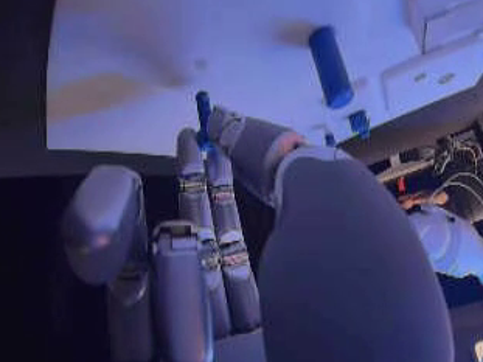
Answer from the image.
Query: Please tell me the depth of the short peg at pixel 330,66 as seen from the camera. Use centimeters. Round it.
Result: The depth is 10 cm.
